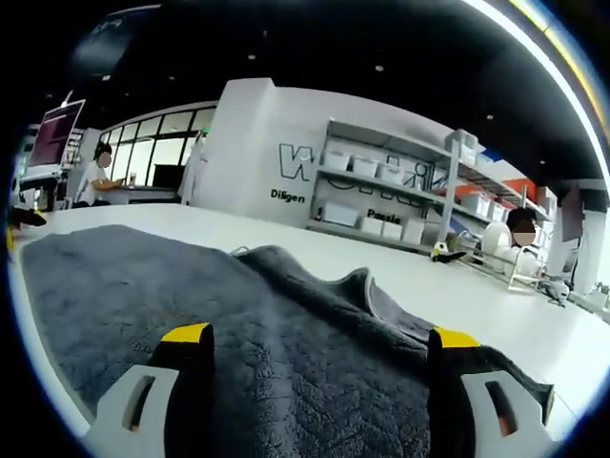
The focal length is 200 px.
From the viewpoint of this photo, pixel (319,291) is 21.9 cm away.
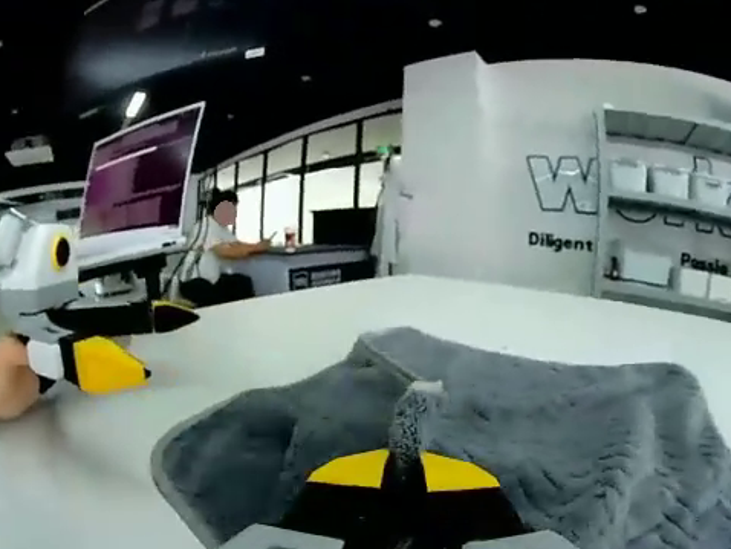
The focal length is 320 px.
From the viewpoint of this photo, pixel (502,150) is 240.8 cm away.
